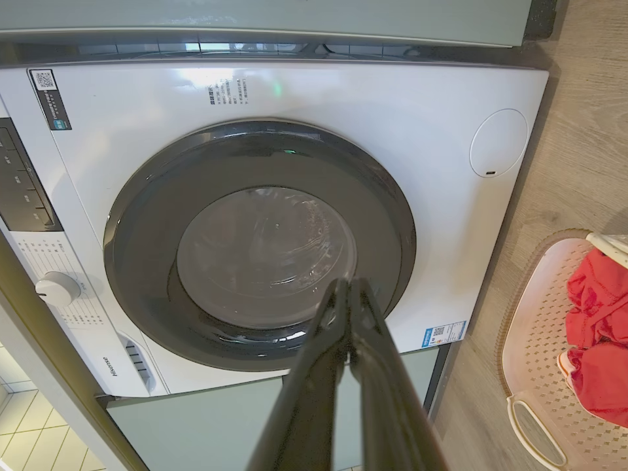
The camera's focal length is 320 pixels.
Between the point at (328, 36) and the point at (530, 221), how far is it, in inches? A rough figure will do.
The vector from the point at (530, 221) to the point at (328, 36) has a length of 19 inches.

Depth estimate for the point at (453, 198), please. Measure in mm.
The point at (453, 198) is at a depth of 556 millimetres.

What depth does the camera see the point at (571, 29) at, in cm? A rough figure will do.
The estimated depth of the point at (571, 29) from the camera is 46 centimetres.

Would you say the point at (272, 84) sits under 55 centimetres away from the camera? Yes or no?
yes

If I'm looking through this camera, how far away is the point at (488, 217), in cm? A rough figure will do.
From the lens, the point at (488, 217) is about 59 centimetres away.

